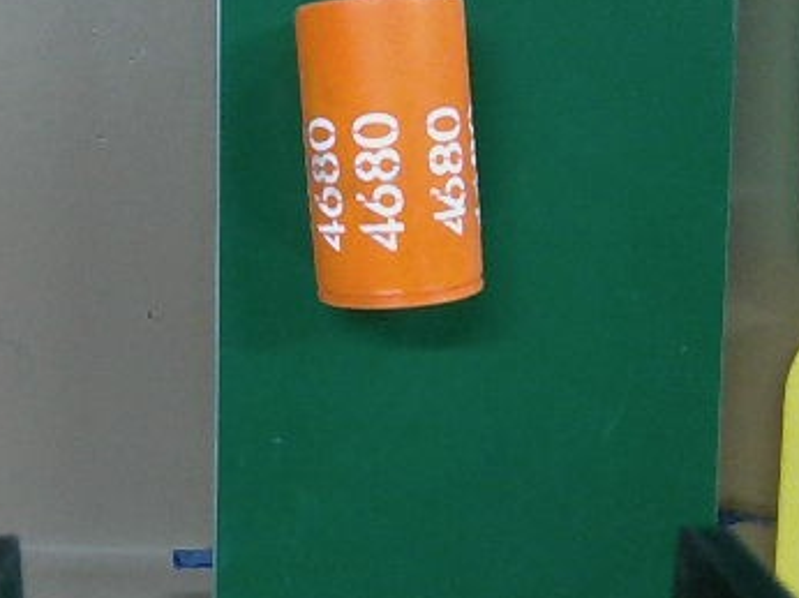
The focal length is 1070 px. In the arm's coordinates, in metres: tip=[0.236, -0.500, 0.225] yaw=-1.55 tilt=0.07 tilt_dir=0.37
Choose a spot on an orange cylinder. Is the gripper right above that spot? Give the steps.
Orange cylinder: at (384, 56)
Where the gripper would land: (320, 355)
Offset right in the image ≈ 0.018 m
Offset up in the image ≈ 0.085 m
Image right, in the arm's axes = (cos(yaw), sin(yaw)) = (cos(-1.55), sin(-1.55)) = (0.021, -1.000)
Image up, in the arm's axes = (-sin(yaw), cos(yaw)) = (1.000, 0.021)
Move = offset right · image right + offset up · image up = 0.018 · (0.021, -1.000) + 0.085 · (1.000, 0.021) = (0.085, -0.016) m
Target = tip + move = (0.236, -0.500) + (0.085, -0.016) = (0.321, -0.516) m
Length of the move = √(0.085² + (-0.016)²) = 0.086 m
Lined up (within 0.02 m)? 0.086 ≥ 0.02, so no
